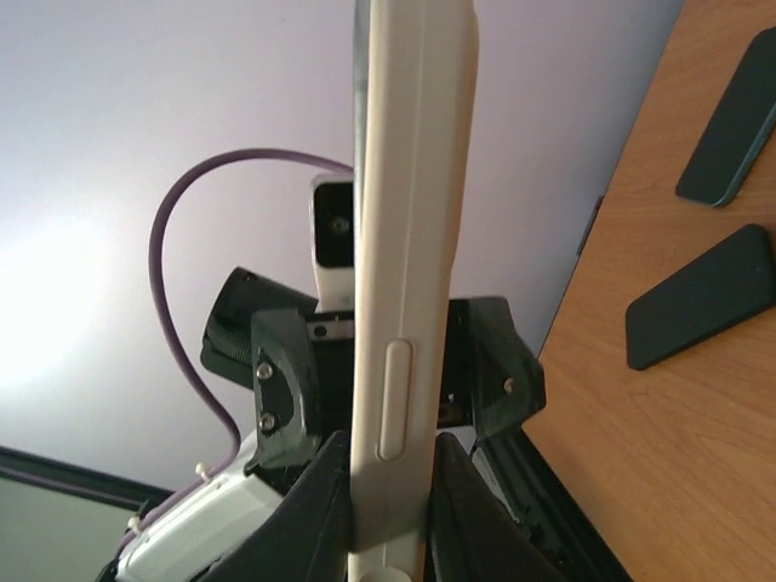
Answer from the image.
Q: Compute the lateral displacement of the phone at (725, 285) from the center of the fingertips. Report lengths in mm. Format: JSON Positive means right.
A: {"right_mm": 245}
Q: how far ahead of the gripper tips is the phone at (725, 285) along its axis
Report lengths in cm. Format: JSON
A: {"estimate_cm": 24.3}
